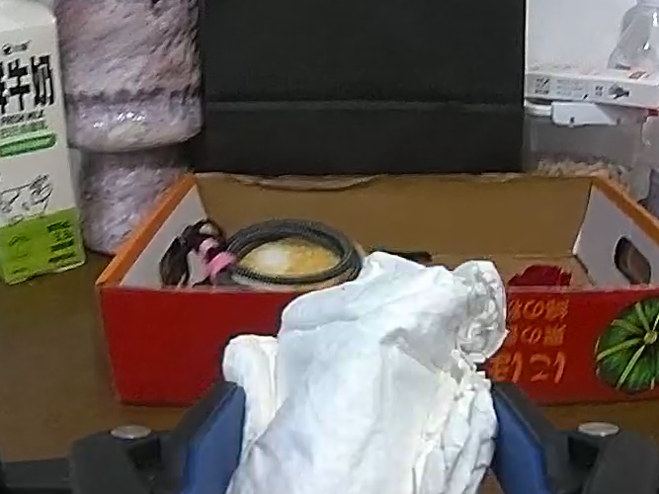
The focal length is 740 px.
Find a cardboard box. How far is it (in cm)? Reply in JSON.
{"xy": [609, 337], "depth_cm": 36.6}
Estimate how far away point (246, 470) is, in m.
0.129
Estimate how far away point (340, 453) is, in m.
0.124
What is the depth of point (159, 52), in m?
0.545
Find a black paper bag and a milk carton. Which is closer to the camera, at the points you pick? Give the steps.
Black paper bag: pixel (362, 16), depth ~ 55.4 cm
Milk carton: pixel (5, 42), depth ~ 49.0 cm
Compare the depths: 49.0 < 55.4
Closer to the camera: milk carton
